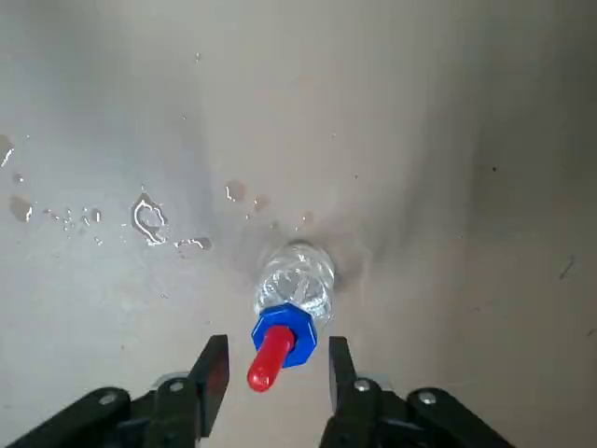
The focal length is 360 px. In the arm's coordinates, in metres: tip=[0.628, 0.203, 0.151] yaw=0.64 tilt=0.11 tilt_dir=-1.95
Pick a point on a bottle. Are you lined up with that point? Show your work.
Bottle: at (295, 287)
Where the gripper would land: (291, 313)
Gap right in the picture ≈ -0.001 m
Gap up in the picture ≈ 0.003 m
Picture right, in the arm's axes = (cos(yaw), sin(yaw)) = (cos(0.64), sin(0.64)) = (0.802, 0.597)
Picture up, in the arm's axes = (-sin(yaw), cos(yaw)) = (-0.597, 0.802)
Move = gap right × picture right + gap up × picture up = -0.001 × (0.802, 0.597) + 0.003 × (-0.597, 0.802) = (-0.003, 0.002) m
Goal = tip + move = (0.628, 0.203) + (-0.003, 0.002) = (0.625, 0.205) m
Distance to move = √((-0.003)² + 0.002²) = 0.004 m
Lined up (within 0.02 m)? 0.004 < 0.02, so yes
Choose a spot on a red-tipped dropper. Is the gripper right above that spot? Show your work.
Red-tipped dropper: at (276, 345)
Where the gripper would land: (291, 313)
Gap right in the picture ≈ -0.005 m
Gap up in the picture ≈ -0.009 m
Picture right, in the arm's axes = (cos(yaw), sin(yaw)) = (cos(0.64), sin(0.64)) = (0.802, 0.597)
Picture up, in the arm's axes = (-sin(yaw), cos(yaw)) = (-0.597, 0.802)
Move = gap right × picture right + gap up × picture up = -0.005 × (0.802, 0.597) + (-0.009) × (-0.597, 0.802) = (0.001, -0.010) m
Goal = tip + move = (0.628, 0.203) + (0.001, -0.010) = (0.629, 0.193) m
Distance to move = √(0.001² + (-0.010)²) = 0.010 m
Lined up (within 0.02 m)? 0.010 < 0.02, so yes
